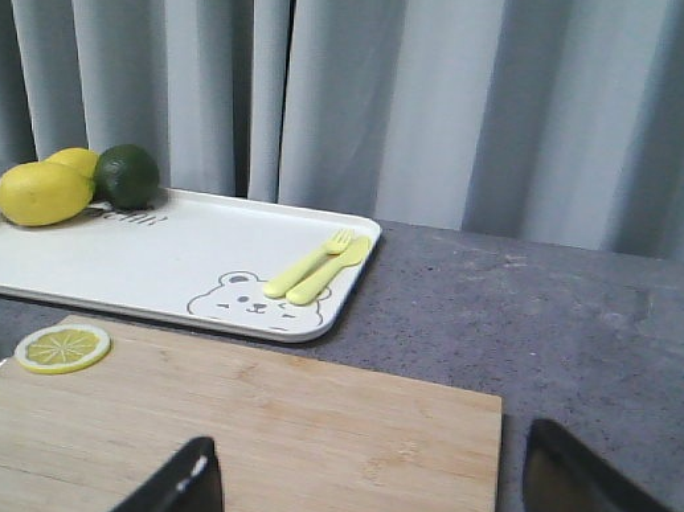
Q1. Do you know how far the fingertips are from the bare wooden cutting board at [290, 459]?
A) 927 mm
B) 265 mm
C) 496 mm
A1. B) 265 mm

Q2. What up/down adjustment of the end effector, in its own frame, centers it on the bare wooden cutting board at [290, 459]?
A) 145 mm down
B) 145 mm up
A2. A) 145 mm down

